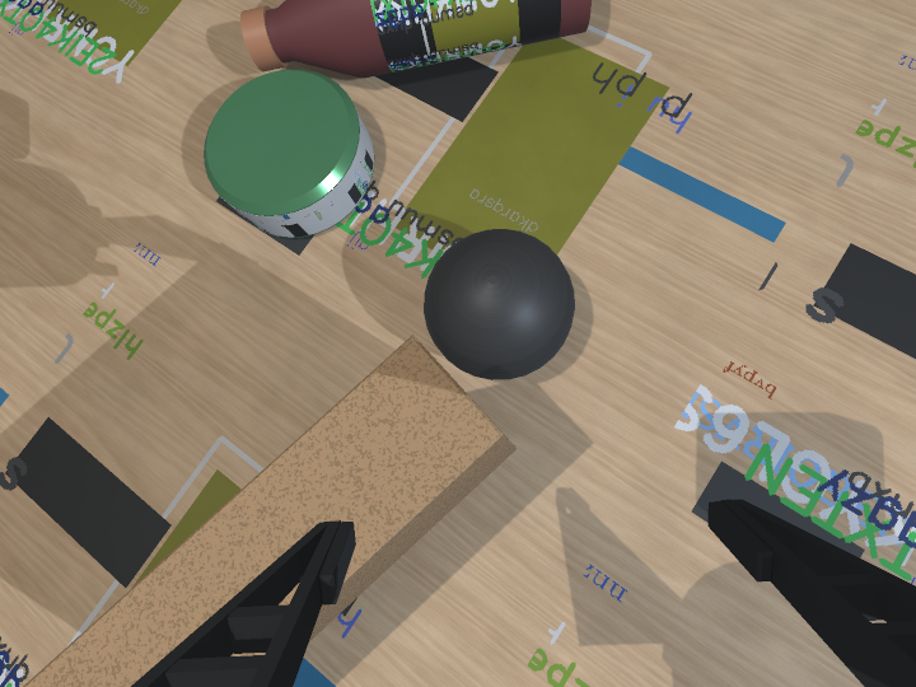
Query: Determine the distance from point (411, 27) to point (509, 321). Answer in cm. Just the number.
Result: 17
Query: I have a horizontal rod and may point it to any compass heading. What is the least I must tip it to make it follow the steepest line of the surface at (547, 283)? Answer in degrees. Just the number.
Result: 39
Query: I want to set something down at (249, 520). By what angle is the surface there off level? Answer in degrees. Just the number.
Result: 0
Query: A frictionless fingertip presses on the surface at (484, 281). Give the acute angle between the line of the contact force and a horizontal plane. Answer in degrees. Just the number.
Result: 82
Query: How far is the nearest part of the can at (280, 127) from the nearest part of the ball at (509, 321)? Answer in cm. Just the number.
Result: 7
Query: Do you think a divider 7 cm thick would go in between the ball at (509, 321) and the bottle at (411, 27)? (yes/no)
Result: yes
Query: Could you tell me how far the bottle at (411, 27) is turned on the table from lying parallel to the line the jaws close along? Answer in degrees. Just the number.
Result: 4
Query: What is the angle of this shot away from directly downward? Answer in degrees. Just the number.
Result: 15
